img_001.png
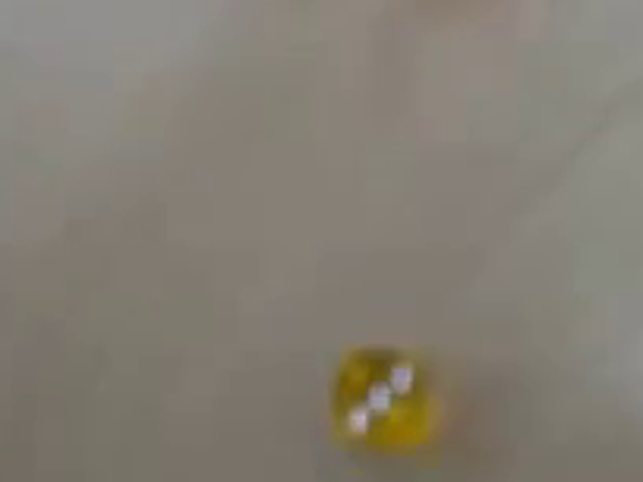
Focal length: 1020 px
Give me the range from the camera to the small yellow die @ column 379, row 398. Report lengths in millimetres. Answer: 150 millimeters.
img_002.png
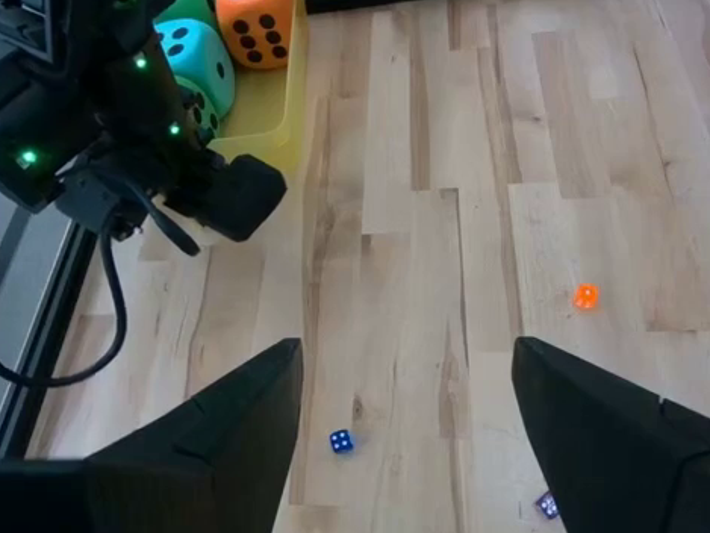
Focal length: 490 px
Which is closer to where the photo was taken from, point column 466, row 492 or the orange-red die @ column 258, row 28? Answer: Point column 466, row 492.
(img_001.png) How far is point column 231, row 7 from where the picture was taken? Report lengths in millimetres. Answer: 162 millimeters.
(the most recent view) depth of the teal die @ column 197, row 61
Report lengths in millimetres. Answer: 483 millimeters.
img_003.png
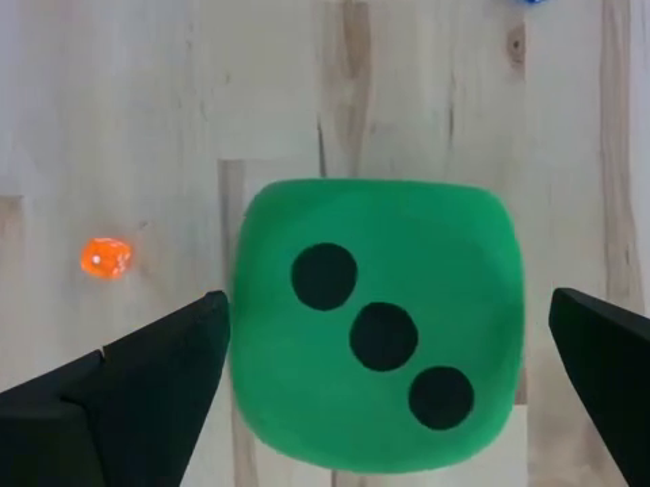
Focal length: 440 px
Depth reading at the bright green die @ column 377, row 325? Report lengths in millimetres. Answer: 111 millimeters.
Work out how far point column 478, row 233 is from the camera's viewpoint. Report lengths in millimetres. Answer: 109 millimeters.
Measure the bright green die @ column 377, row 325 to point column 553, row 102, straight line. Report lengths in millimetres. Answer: 132 millimeters.
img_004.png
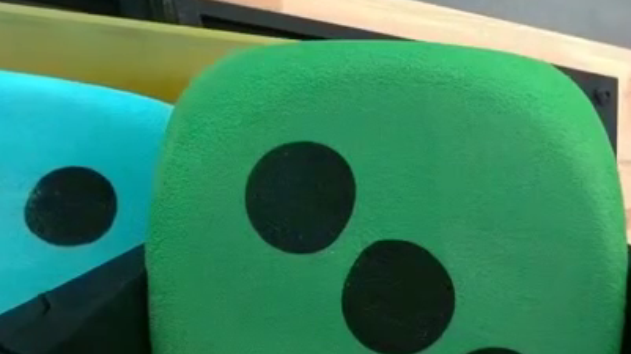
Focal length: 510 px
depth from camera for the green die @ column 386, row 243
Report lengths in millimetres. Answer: 78 millimeters.
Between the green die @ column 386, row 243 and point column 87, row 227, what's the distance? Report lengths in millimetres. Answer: 68 millimeters.
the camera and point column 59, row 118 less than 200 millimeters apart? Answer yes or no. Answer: Yes.
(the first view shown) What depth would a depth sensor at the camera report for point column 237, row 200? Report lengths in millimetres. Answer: 158 millimeters.
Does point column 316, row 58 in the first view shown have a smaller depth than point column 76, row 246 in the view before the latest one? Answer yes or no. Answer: Yes.
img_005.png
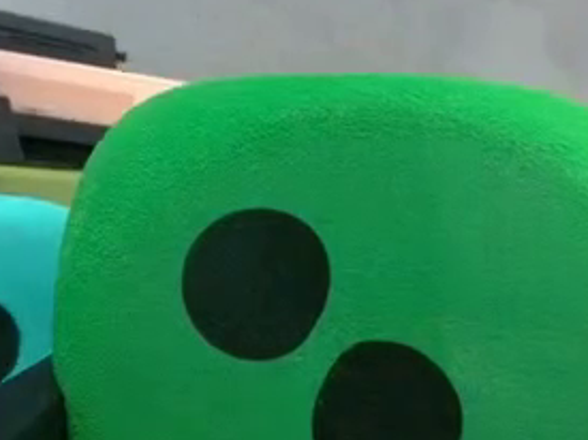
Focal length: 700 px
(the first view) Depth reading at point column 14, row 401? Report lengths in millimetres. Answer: 157 millimeters.
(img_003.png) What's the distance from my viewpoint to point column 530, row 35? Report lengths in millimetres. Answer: 176 millimeters.
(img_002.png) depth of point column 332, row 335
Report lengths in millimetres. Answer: 401 millimeters.
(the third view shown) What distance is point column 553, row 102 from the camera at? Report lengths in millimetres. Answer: 177 millimeters.
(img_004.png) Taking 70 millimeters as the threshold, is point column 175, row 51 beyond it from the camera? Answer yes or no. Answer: Yes.
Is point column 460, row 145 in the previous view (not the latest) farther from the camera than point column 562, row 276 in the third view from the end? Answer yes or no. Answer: No.
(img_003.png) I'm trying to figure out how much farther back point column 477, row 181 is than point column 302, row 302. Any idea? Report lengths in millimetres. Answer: 69 millimeters.
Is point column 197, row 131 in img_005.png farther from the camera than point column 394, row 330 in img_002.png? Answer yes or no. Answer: No.
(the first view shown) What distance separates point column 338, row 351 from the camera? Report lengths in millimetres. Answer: 155 millimeters.
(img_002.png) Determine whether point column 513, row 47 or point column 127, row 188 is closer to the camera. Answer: Point column 127, row 188.
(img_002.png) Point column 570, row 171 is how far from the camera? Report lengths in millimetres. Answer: 430 millimeters.
